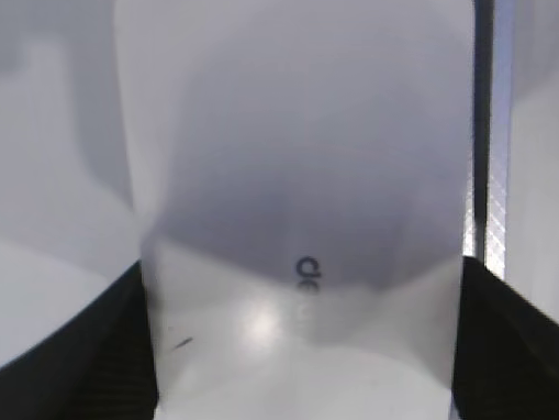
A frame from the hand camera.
Comparing the spot at pixel 116,153 with the spot at pixel 490,354, the nearer to the camera is the spot at pixel 490,354.
In the real scene, the spot at pixel 228,243 and the white eraser at 298,151 are separated by 2 centimetres, point to point.
The spot at pixel 490,354 lies at a distance from the spot at pixel 143,361 of about 6 centimetres.
The spot at pixel 116,153 and the spot at pixel 431,122 sit about 7 centimetres from each other.
The Euclidean distance from the spot at pixel 137,393 to the spot at pixel 332,77 measures 7 centimetres.
The picture puts the white eraser at 298,151 at a depth of 9 centimetres.
